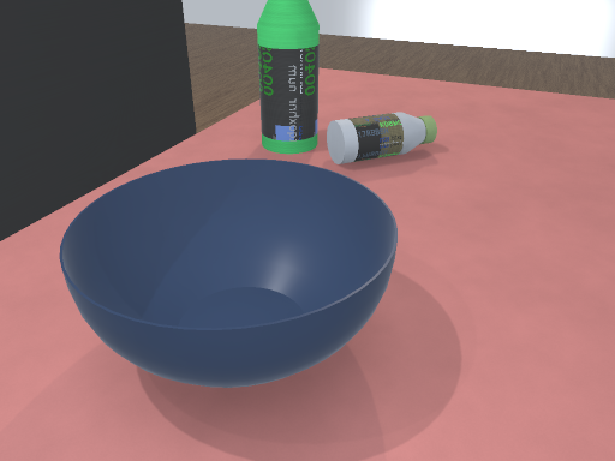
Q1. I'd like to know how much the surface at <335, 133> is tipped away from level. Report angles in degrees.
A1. 89°.

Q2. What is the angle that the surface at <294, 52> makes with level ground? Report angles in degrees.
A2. 90°.

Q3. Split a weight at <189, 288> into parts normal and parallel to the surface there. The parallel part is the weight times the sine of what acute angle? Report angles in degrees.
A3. 34°.

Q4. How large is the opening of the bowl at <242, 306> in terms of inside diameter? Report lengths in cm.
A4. 17 cm.

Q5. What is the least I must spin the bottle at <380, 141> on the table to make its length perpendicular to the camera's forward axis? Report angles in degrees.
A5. 22°.

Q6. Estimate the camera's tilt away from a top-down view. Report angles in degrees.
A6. 59°.

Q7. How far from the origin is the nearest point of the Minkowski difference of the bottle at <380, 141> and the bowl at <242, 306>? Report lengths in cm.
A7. 17 cm.

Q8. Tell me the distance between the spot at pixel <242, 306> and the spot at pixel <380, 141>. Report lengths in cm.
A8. 26 cm.

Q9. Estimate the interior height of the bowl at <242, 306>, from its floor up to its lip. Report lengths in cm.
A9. 7 cm.

